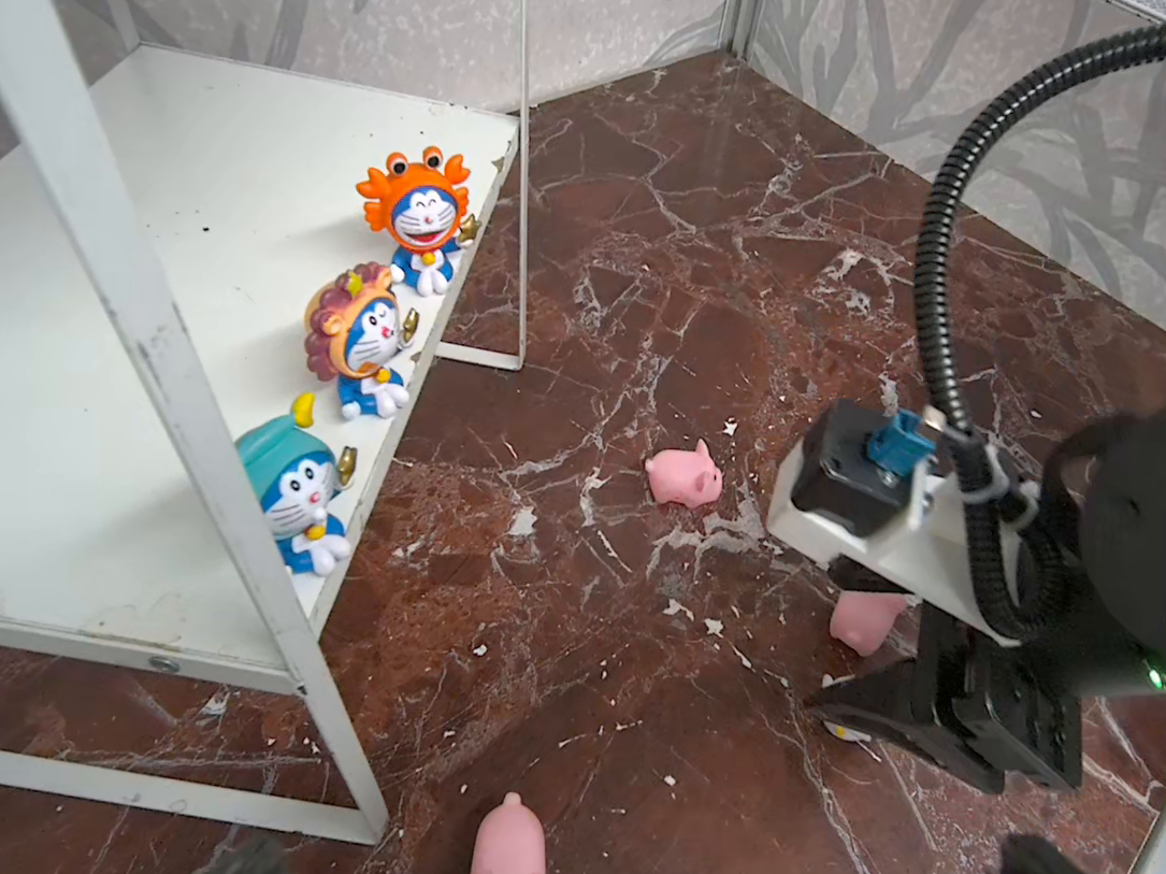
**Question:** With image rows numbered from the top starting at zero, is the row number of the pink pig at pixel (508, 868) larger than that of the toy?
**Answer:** yes

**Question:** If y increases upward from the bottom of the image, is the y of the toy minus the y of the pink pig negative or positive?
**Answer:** positive

